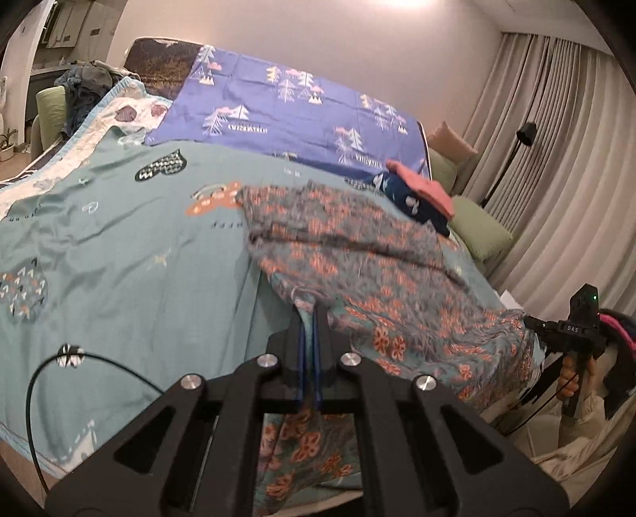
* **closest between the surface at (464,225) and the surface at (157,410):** the surface at (157,410)
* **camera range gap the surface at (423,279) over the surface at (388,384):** 0.306 m
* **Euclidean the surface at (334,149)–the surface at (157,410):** 1.110 m
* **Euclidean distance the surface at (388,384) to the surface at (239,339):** 0.171 m
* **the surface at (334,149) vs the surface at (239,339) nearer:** the surface at (239,339)
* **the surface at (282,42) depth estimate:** 1.046 m
